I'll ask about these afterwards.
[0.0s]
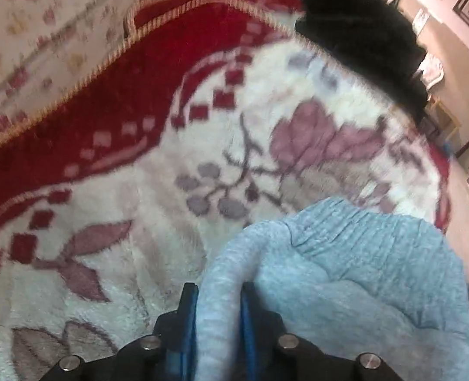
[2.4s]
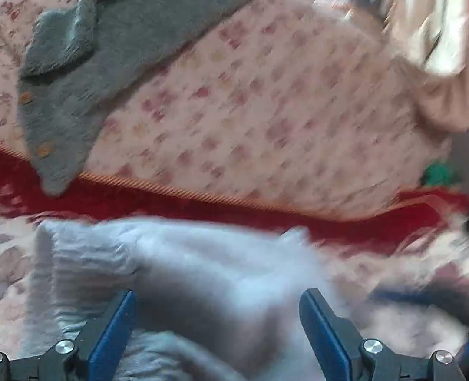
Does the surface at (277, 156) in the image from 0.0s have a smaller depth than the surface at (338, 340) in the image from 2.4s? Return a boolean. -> False
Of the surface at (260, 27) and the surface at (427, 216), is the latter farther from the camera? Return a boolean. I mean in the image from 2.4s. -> True
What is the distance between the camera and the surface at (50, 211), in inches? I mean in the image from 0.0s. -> 7.3
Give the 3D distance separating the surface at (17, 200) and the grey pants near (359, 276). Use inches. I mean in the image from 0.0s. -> 11.0
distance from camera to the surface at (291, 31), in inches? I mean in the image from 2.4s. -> 21.1
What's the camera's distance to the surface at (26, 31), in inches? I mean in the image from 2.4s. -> 14.5
